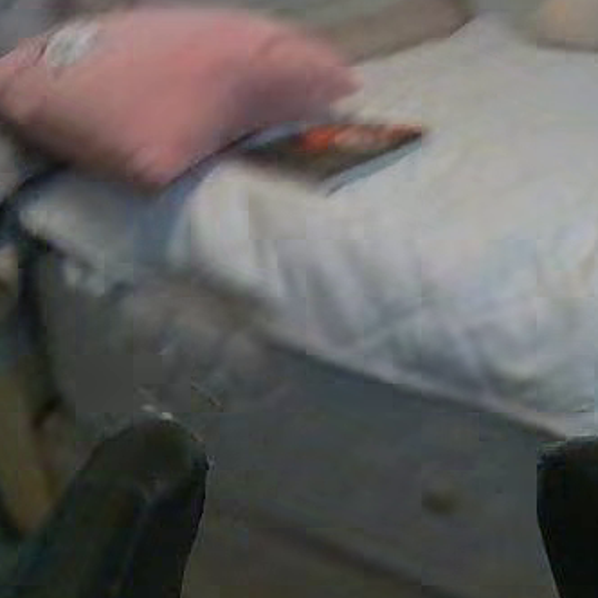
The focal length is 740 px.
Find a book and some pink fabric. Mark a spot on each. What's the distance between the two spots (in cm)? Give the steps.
Book: at (332, 154), depth ≈ 79.0 cm
Pink fabric: at (139, 94), depth ≈ 69.9 cm
Offset in the image plane ≈ 18.9 cm
Depth offset = 79.0 - 69.9 = 9.1 cm
Total distance = √(offset in the image plane² + depth offset²) = √(18.9² + 9.1²) = 21.0 cm
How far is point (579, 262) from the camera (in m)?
0.559
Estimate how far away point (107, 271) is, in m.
0.755
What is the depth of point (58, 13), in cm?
85.1
